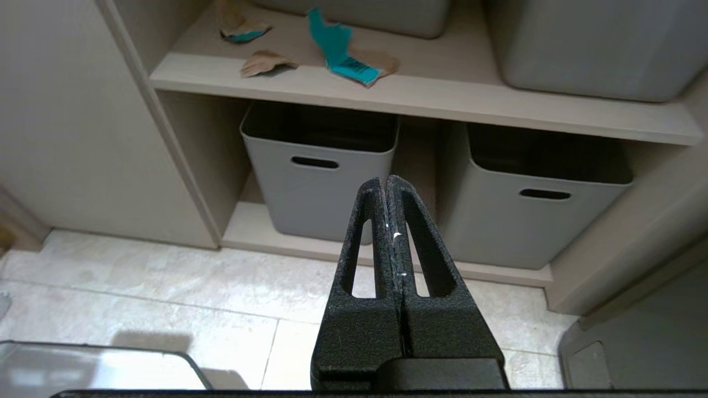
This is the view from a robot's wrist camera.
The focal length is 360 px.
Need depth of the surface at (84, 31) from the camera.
~40.5 centimetres
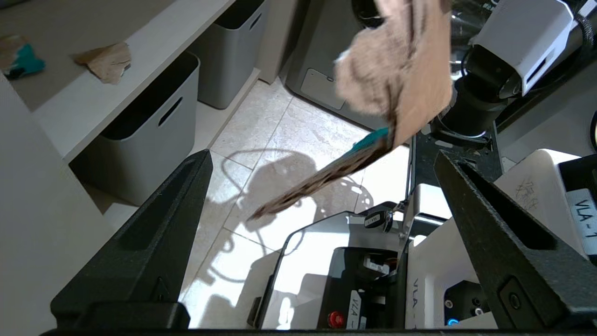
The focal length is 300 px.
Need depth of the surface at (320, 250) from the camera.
~56.8 centimetres
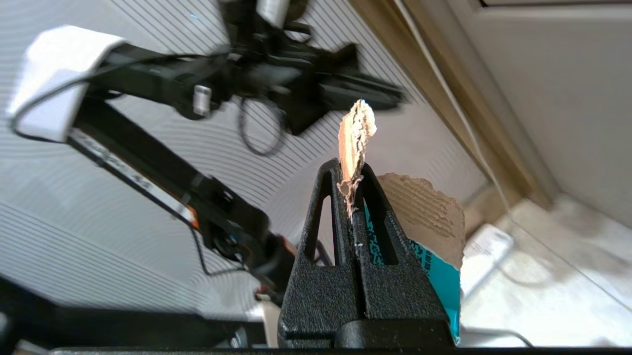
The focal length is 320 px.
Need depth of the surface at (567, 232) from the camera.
~70.6 centimetres
